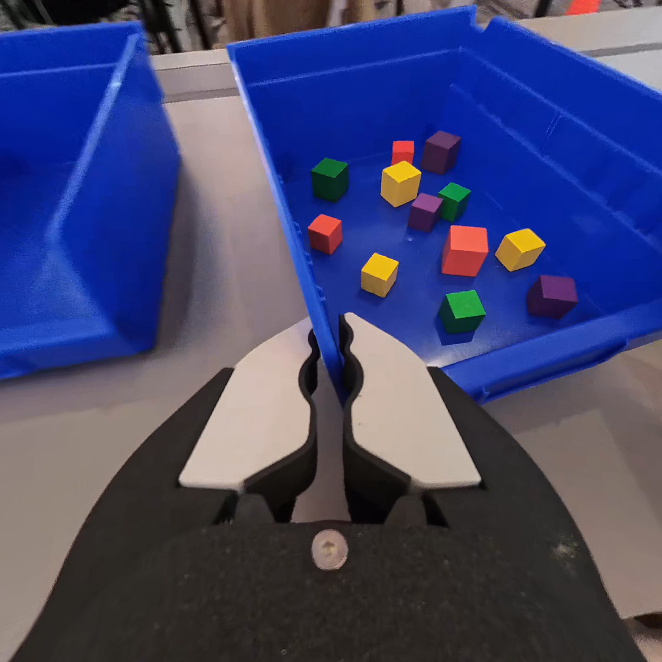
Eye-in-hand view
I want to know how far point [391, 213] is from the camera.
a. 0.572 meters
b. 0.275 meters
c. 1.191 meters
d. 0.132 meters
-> b
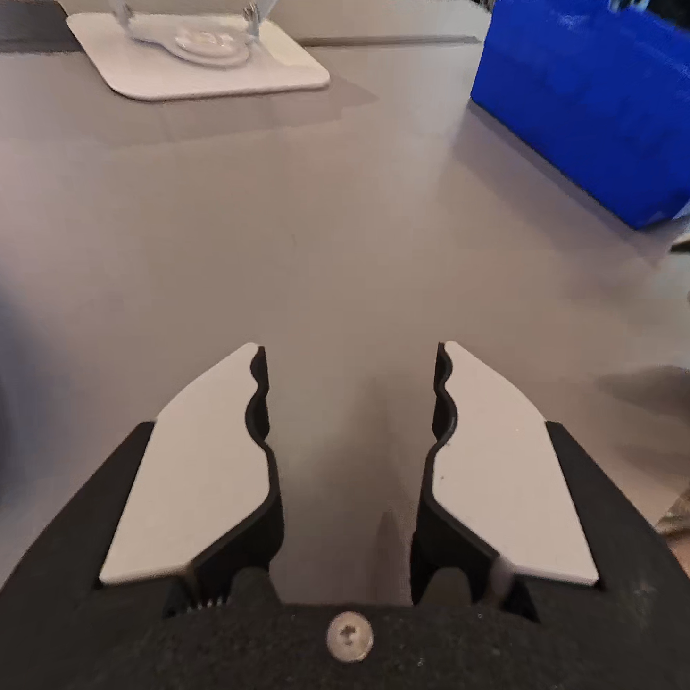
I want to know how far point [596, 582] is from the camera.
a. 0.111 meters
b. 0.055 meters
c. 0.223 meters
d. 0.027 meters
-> b
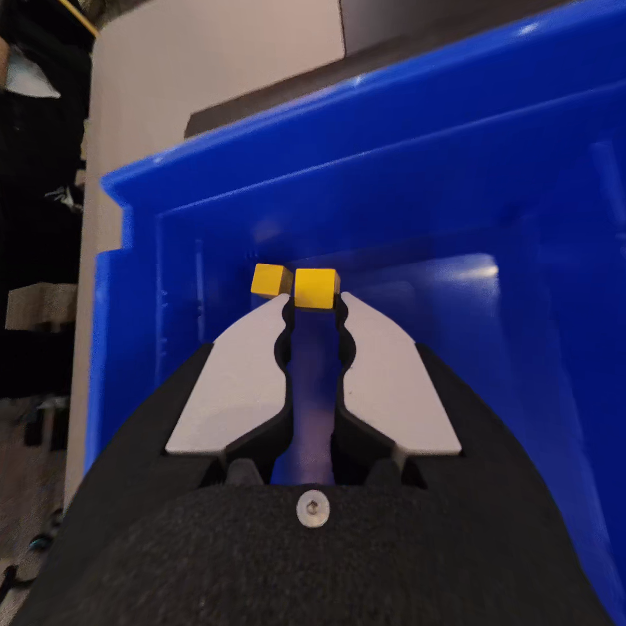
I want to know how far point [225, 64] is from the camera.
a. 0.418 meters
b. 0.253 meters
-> b
